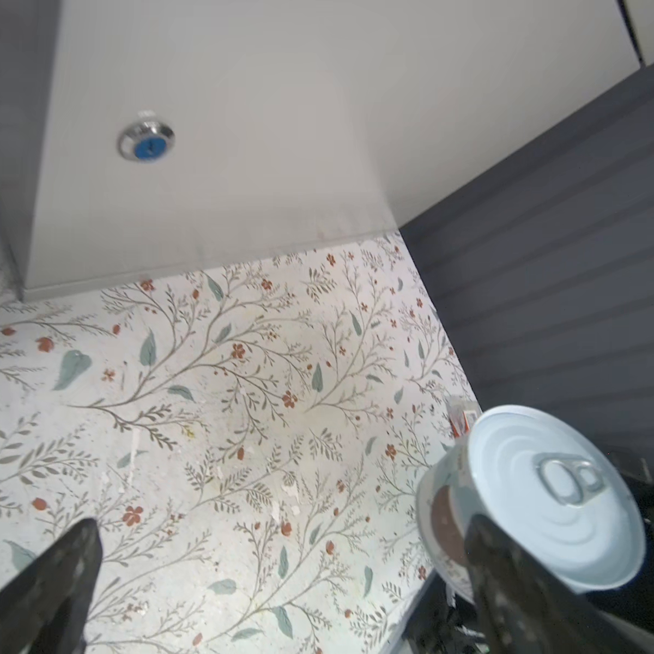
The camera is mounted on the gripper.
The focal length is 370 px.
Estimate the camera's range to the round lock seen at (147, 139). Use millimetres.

169 millimetres or so.

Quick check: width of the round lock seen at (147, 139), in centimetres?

About 2.5 centimetres, judging by the image.

